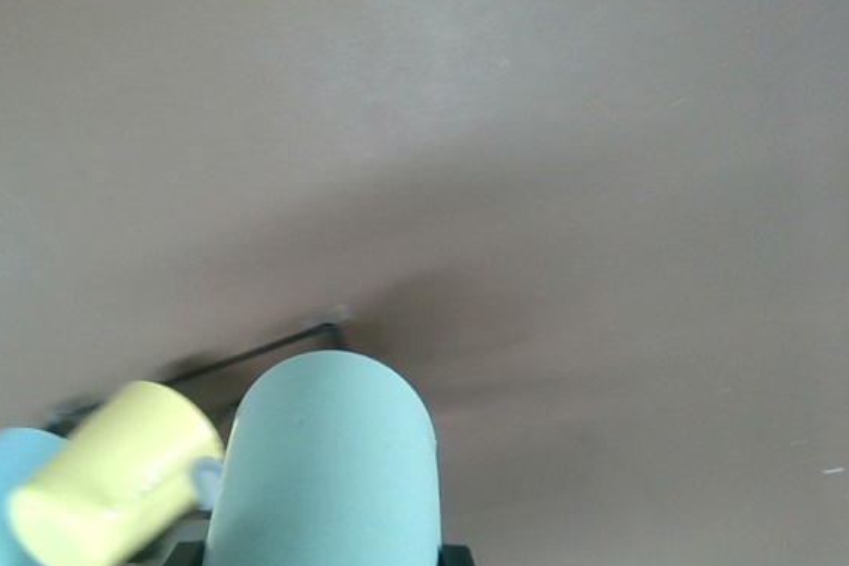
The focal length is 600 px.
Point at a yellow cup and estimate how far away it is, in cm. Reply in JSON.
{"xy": [114, 485], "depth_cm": 27.6}
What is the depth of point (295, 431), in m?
0.16
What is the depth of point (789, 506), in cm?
41.0
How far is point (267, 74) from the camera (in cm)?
33.5
